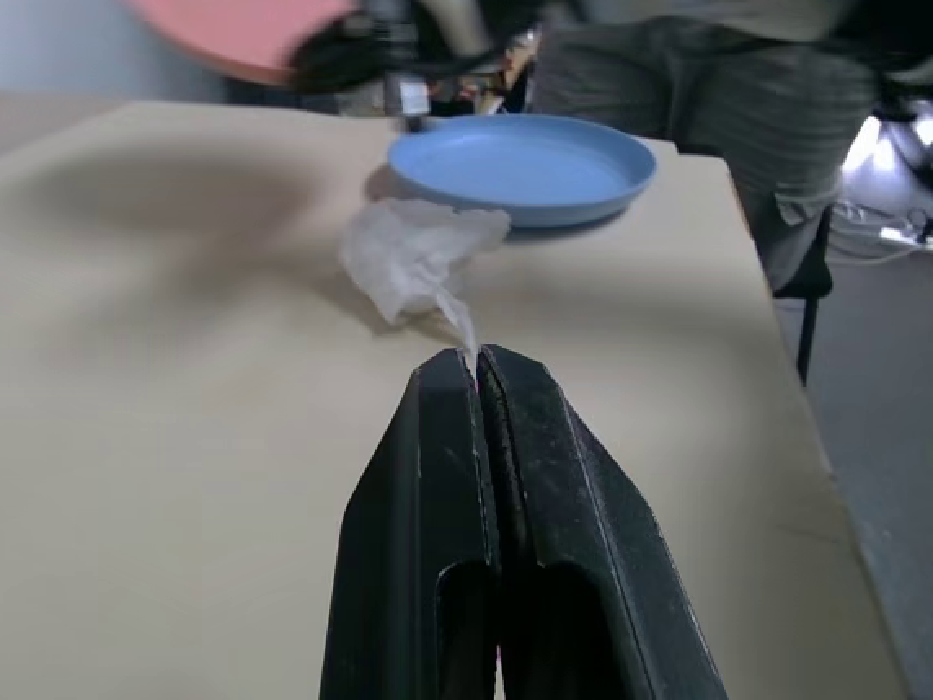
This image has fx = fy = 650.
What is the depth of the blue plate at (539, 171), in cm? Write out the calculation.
True size ~ 17.9 cm
Endpoints: (395, 171), (654, 171)
Size in the image = 654 - 395 = 259 px
Depth = focal length * true size / size in the image = 650 * 17.9 / 259 = 44.9 cm
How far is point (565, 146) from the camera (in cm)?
51.0
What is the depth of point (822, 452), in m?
0.238
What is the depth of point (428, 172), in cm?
46.8
